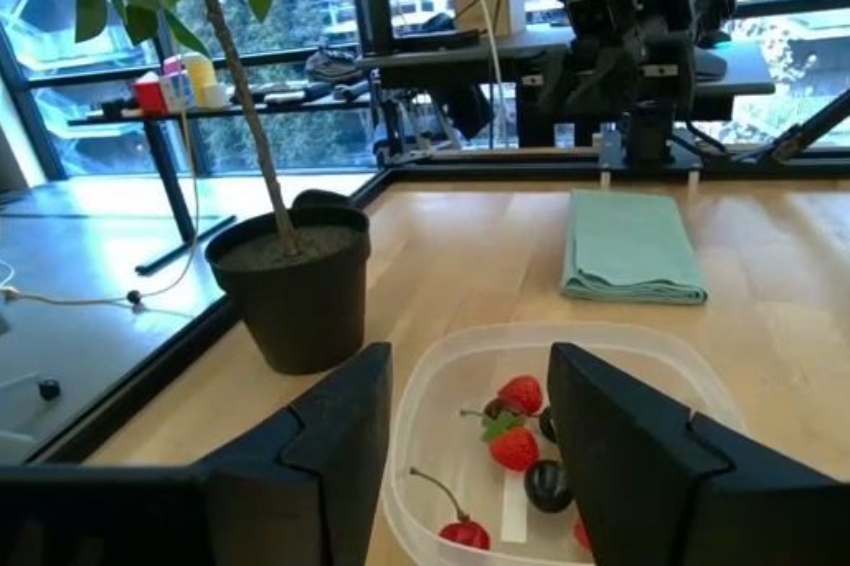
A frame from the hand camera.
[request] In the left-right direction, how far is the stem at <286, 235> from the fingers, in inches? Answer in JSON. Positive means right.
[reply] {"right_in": -4}
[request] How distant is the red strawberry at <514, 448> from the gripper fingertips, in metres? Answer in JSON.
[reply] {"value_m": 0.20}
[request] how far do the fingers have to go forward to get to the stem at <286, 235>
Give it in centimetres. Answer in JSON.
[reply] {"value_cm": 28}
